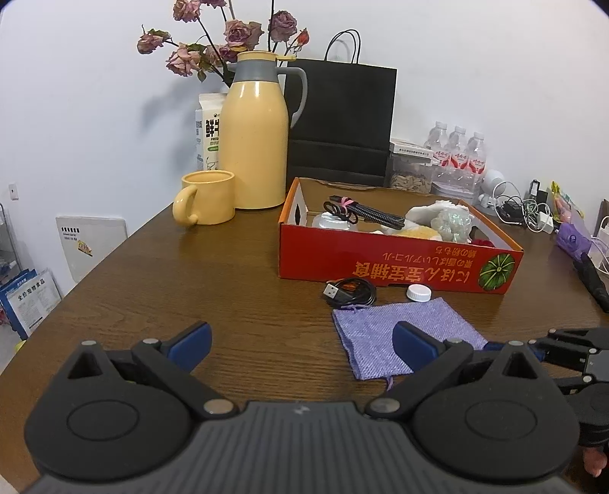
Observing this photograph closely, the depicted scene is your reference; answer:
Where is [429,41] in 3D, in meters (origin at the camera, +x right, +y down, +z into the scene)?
(0.346, -0.581, 0.557)

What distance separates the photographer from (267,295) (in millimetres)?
310

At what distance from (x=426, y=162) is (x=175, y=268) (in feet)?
1.83

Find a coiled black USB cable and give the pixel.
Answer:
[350, 293]

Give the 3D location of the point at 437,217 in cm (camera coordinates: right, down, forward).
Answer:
(18.8, -5.1, 36.4)

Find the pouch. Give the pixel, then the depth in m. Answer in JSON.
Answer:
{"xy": [370, 337], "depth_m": 0.249}

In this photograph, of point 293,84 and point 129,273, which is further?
point 293,84

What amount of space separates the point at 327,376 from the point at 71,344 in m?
0.25

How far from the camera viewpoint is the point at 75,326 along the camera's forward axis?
225 millimetres

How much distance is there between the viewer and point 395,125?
0.69 m

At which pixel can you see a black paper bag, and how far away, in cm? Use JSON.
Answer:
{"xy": [343, 118], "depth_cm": 59.3}

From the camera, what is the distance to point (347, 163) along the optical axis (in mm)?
635

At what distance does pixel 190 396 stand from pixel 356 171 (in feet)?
2.10

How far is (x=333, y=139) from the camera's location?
616 mm

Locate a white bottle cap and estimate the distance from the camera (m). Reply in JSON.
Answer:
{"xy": [419, 293], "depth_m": 0.308}

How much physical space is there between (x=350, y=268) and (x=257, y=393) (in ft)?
0.59

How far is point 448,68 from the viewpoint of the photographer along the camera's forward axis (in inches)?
23.17

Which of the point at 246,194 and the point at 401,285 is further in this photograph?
the point at 246,194

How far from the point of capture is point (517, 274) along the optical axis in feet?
1.28

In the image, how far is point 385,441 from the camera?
47mm

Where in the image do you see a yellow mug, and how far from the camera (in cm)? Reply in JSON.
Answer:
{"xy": [206, 198], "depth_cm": 44.5}

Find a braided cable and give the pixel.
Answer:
(365, 213)
